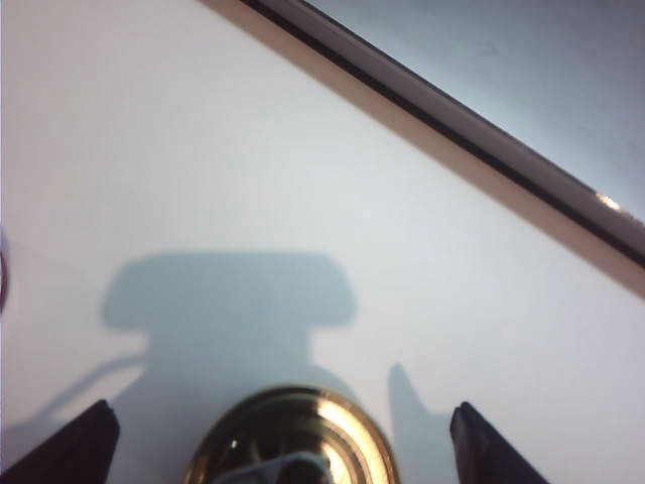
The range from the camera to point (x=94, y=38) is 18.6 cm.
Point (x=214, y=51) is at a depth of 18.9 cm.
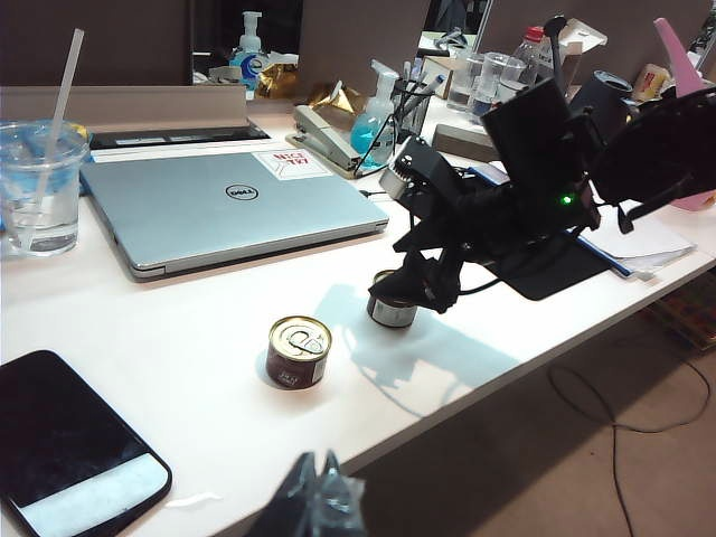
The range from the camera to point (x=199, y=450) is 37.3 cm.
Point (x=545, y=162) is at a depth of 38.4 cm.
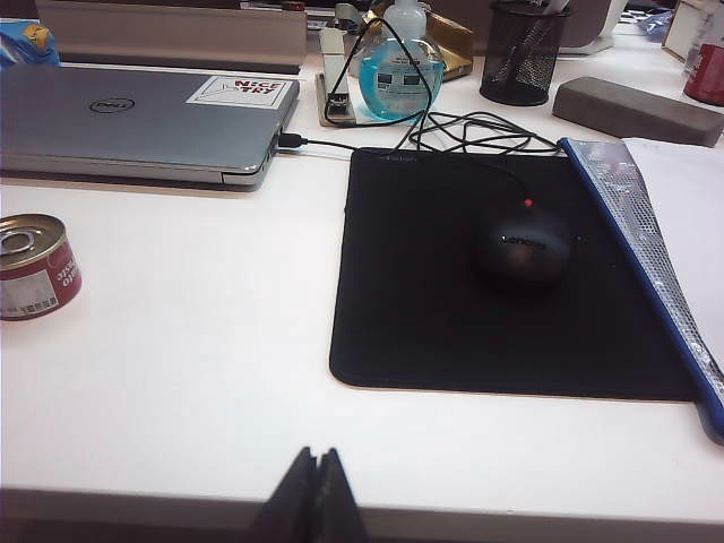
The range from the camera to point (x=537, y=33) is 57.4 cm.
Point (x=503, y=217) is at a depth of 33.7 cm.
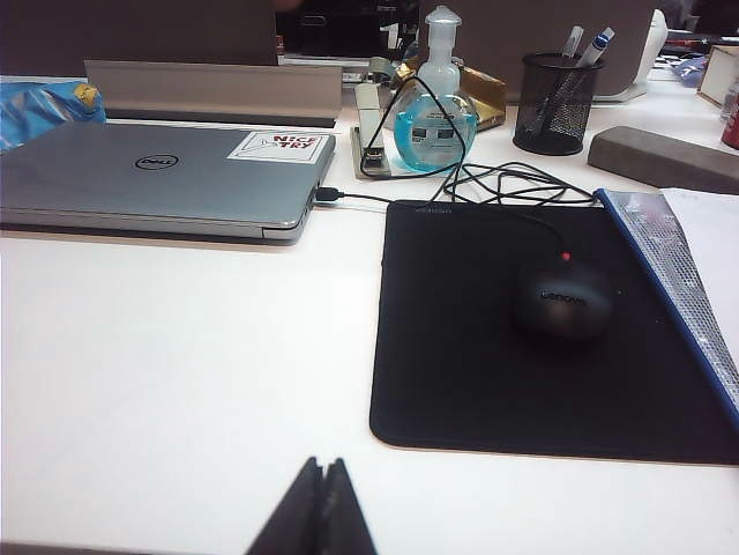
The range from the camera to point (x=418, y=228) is 45.9 cm.
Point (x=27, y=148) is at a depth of 54.9 cm.
